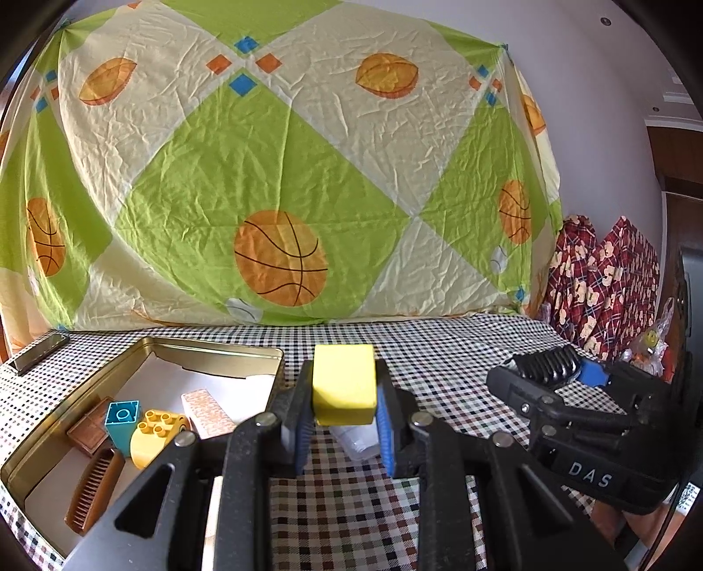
**Question:** Need the farther of the spot at pixel (495,455) and the spot at pixel (563,285) from the camera.
**Answer:** Looks like the spot at pixel (563,285).

**Question:** Tell me the distance from the camera to the spot at pixel (447,121). (in mm)
**Answer:** 437 mm, roughly.

**Question:** For the log: distance between the spot at pixel (563,285) and the spot at pixel (495,455)? (in mm)
**Answer:** roughly 836 mm

**Question:** Say which is nearer to the lens: the spot at pixel (391,505) or the spot at pixel (400,255).
**Answer:** It's the spot at pixel (391,505).

